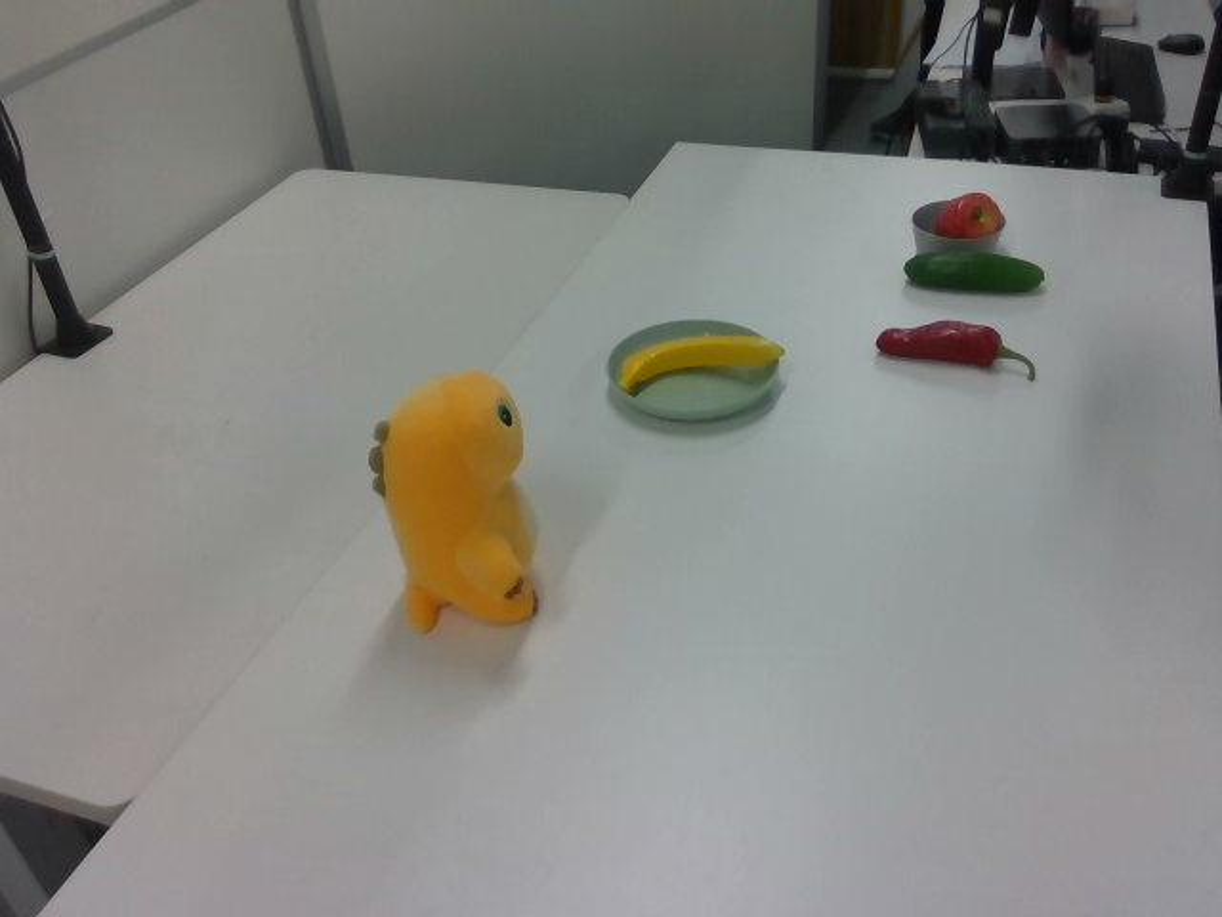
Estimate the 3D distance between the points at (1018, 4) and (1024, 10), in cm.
0.8
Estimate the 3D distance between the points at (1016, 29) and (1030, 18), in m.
0.016
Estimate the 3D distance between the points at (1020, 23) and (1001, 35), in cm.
9.4
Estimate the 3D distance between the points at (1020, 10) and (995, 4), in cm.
11.5
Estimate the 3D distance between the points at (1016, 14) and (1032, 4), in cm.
1.7
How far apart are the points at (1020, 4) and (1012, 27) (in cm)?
2.2
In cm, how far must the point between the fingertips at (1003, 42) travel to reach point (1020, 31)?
4.4
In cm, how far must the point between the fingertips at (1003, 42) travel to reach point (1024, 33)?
4.5
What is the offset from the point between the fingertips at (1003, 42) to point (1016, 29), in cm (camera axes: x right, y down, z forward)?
2.3, -2.4, 3.0
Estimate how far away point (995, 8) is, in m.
1.073
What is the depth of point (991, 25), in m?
1.084
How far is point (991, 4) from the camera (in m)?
1.066
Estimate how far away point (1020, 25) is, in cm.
116.3
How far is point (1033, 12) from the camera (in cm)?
115.1
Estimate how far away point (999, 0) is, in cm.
105.5
